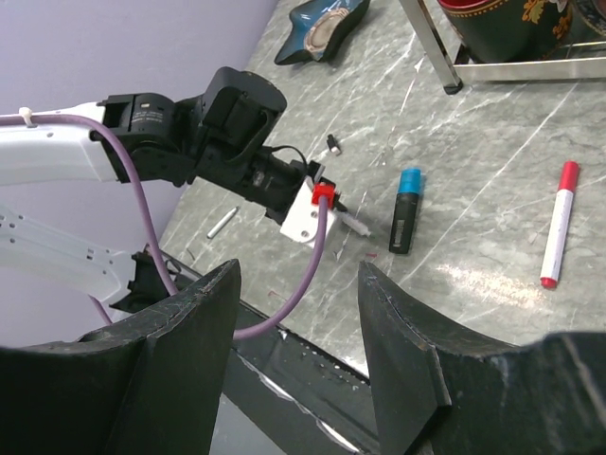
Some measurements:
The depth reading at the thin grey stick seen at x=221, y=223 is 696 millimetres.
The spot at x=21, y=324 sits 711 millimetres from the camera.
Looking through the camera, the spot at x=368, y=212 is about 490 millimetres away.
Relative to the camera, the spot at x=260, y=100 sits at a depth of 336 millimetres.
